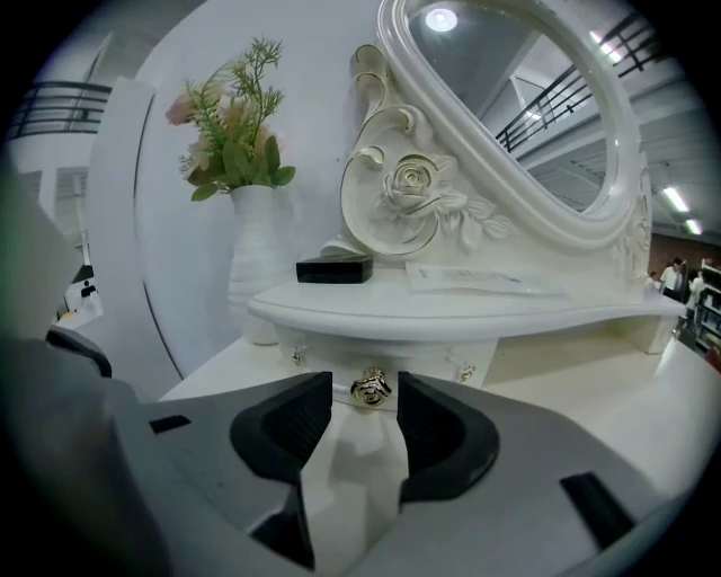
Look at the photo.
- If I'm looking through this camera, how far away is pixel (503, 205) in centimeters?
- about 15.1 centimeters
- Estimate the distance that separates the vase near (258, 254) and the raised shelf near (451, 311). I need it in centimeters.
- about 20.1 centimeters
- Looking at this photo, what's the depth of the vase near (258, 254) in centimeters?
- about 18.0 centimeters
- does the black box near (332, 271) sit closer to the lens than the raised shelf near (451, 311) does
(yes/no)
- no
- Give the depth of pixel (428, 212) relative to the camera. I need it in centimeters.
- about 16.5 centimeters
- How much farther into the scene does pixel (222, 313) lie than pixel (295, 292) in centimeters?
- about 22.9 centimeters
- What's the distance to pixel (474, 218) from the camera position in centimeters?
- about 16.6 centimeters
